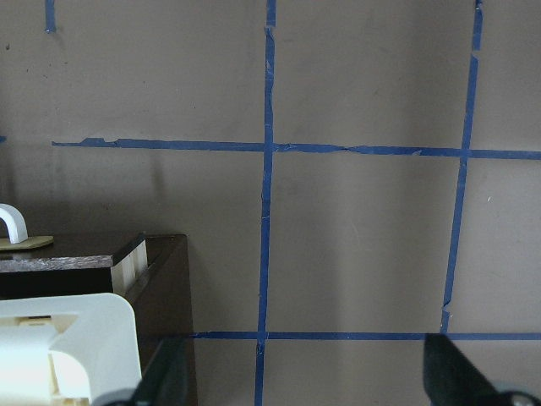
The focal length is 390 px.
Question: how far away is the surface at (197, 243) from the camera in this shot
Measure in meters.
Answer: 0.478m.

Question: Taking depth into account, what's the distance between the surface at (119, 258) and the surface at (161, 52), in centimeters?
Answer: 25.5cm.

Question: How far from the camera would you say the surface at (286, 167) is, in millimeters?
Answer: 467mm.

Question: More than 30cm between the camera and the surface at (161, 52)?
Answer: Yes.

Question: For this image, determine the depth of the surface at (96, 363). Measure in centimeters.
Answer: 20.7cm.

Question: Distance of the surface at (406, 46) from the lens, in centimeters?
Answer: 44.9cm.

